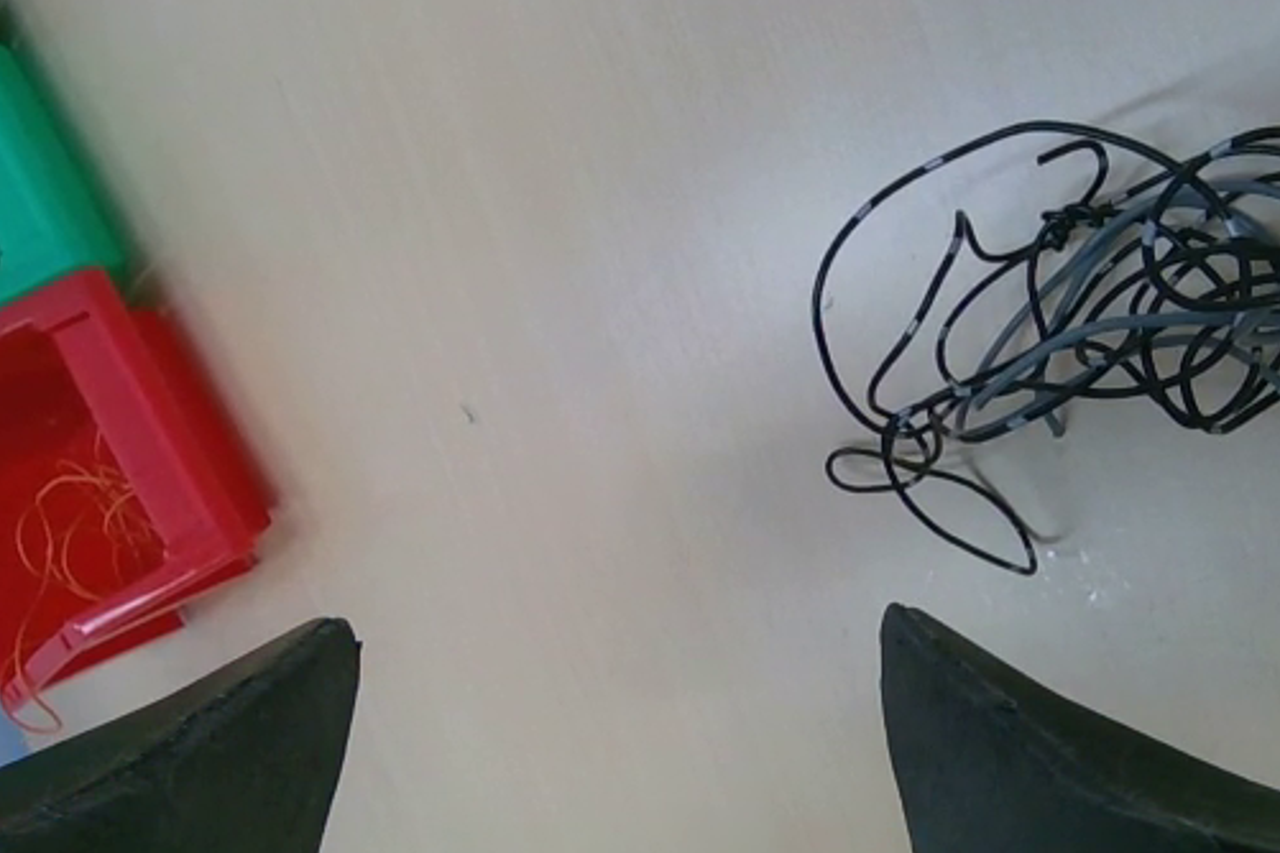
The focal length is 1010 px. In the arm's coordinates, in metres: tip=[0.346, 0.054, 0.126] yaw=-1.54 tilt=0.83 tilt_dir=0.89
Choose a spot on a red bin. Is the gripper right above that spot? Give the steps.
Red bin: pixel (75, 483)
Spot straight below the gripper: (918, 461)
Offset right in the image ≈ -0.402 m
Offset up in the image ≈ -0.087 m
Image right, in the arm's axes = (cos(yaw), sin(yaw)) = (cos(-1.54), sin(-1.54)) = (0.031, -1.000)
Image up, in the arm's axes = (-sin(yaw), cos(yaw)) = (1.000, 0.031)
Move = offset right × image right + offset up × image up = -0.402 × (0.031, -1.000) + (-0.087) × (1.000, 0.031) = (-0.099, 0.399) m
Target = tip + move = (0.346, 0.054) + (-0.099, 0.399) = (0.247, 0.453) m
Length of the move = √((-0.099)² + 0.399²) = 0.411 m
Lined up (within 0.02 m)? 0.411 ≥ 0.02, so no
